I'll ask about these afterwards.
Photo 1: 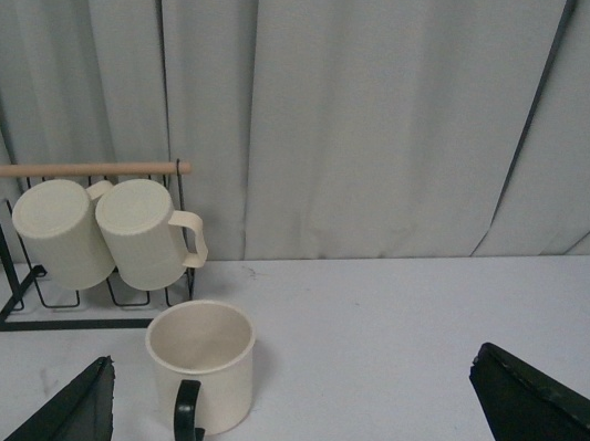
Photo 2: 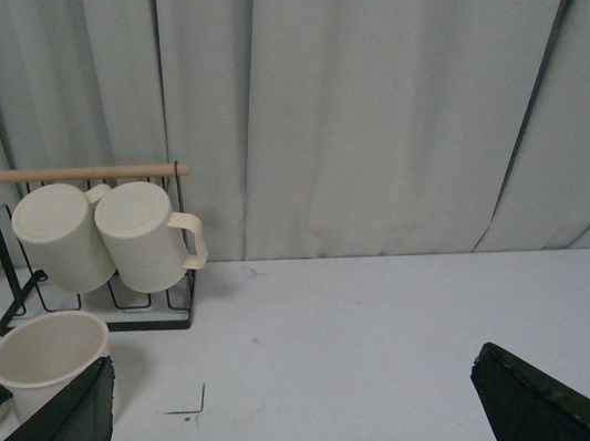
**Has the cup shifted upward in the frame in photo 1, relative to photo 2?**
no

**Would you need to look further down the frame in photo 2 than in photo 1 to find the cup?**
no

